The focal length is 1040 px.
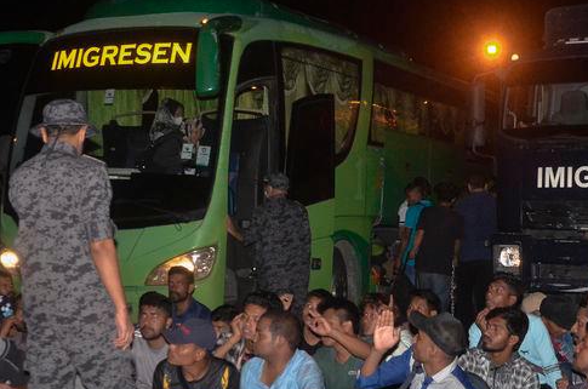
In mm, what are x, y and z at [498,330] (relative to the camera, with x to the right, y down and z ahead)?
(1253, 832, 6407)

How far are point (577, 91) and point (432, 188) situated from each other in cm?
490

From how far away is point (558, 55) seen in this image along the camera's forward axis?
34.4 feet

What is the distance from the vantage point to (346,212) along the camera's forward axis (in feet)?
38.3

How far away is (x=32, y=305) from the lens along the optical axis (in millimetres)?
5416

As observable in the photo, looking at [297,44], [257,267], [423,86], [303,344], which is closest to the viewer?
[303,344]

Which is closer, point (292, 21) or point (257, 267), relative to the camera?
point (257, 267)

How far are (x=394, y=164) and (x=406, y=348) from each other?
706 cm

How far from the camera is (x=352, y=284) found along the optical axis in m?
11.8

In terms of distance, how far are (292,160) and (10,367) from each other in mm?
4439

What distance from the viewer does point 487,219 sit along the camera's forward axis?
37.9ft

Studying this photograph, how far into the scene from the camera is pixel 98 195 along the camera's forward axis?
5.34 m

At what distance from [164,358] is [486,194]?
576 cm

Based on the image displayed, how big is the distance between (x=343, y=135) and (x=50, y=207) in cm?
711

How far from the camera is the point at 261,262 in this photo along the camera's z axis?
9198mm

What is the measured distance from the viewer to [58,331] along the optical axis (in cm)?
536

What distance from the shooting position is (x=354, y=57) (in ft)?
41.5

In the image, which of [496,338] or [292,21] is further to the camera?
[292,21]

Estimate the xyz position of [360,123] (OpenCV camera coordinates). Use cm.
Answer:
(80, -85, 1257)

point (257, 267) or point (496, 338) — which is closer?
point (496, 338)

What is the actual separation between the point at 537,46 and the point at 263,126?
138 inches

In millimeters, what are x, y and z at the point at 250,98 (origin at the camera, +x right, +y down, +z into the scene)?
(-422, -921, 10077)

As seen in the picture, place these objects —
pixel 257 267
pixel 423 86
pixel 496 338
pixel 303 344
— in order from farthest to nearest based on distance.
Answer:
pixel 423 86 > pixel 257 267 > pixel 303 344 > pixel 496 338
